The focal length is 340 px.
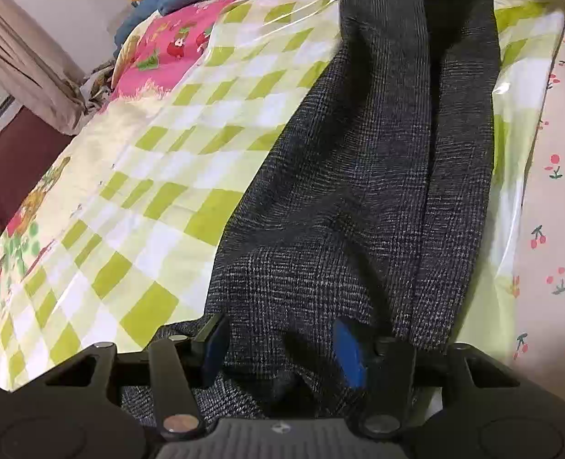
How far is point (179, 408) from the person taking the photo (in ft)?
0.213

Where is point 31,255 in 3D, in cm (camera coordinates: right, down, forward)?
(-49.7, 4.5, 54.2)

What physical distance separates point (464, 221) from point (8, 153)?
6.988ft

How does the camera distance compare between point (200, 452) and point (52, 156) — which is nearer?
point (200, 452)

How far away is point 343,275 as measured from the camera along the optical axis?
0.166 meters

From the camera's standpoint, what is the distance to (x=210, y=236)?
29.6 centimetres

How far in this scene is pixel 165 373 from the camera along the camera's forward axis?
0.265 feet

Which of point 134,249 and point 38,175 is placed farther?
point 38,175

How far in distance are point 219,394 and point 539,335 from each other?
0.147 metres

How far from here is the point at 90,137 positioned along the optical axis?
78.4 centimetres

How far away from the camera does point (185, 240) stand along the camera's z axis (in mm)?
311

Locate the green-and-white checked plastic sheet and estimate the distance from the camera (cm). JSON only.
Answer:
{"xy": [168, 180], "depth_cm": 42.1}

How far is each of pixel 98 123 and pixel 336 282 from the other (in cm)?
91.1

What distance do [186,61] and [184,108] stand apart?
0.647 ft

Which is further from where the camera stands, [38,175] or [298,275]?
[38,175]

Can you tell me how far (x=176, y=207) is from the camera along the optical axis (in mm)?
362

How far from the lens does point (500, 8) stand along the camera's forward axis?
0.270 meters

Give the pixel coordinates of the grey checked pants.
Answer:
(369, 180)

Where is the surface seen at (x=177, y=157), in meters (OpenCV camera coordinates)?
(-0.147, -0.101, 0.458)
